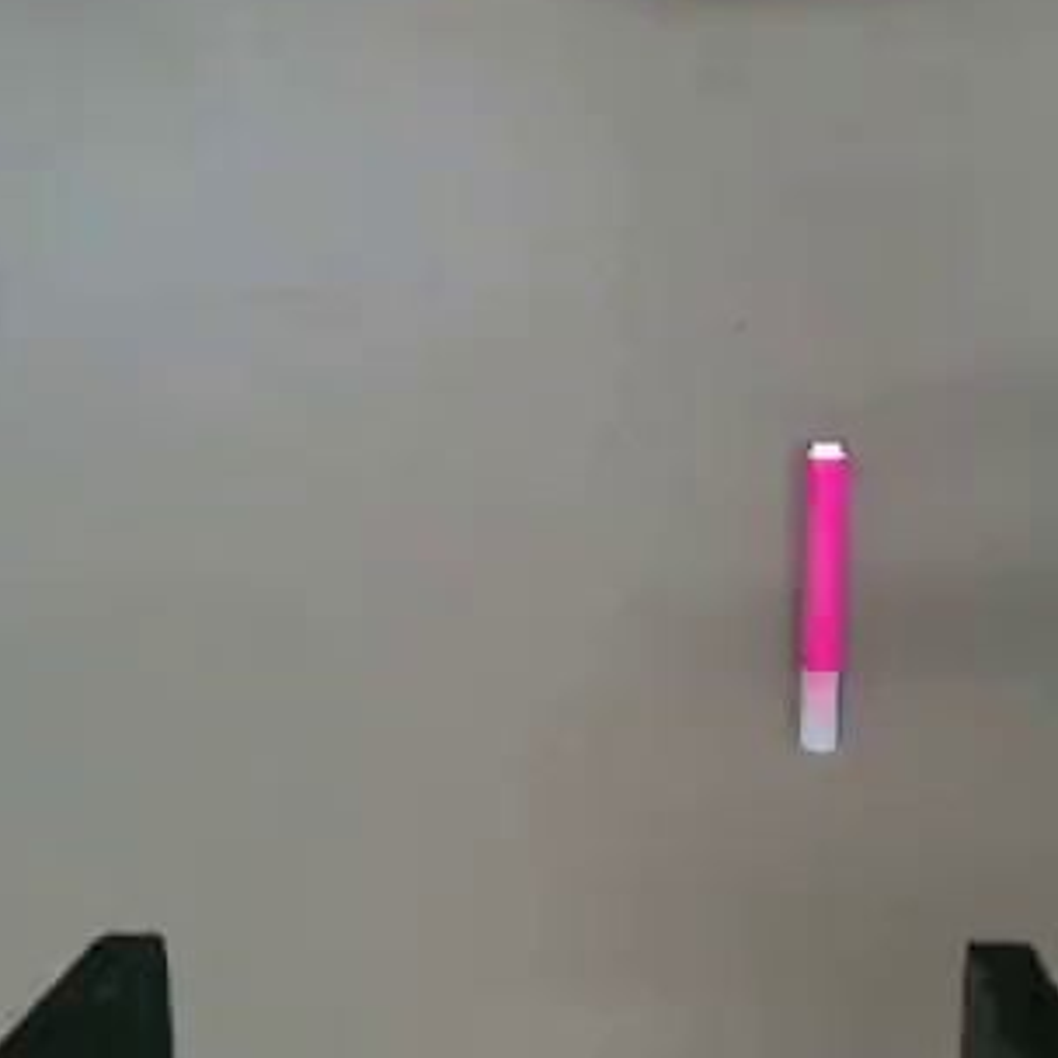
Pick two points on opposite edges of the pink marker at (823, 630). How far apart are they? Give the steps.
Real size ≈ 13.4 cm
Edges: (820, 753), (828, 443)
Size in pixels = √((828 - 820)² + (753 - 443)²) = 310 px
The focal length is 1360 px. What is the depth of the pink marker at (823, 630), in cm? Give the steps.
Distance = focal length × real size / size in pixels = 1360 × 13.4 / 310 = 58.8 cm
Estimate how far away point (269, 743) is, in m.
0.594
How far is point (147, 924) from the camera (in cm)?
60.9
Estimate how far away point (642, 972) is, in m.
0.610
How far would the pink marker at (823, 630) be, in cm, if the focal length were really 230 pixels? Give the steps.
Distance = focal length × real size / size in pixels = 230 × 13.4 / 310 = 9.9 cm
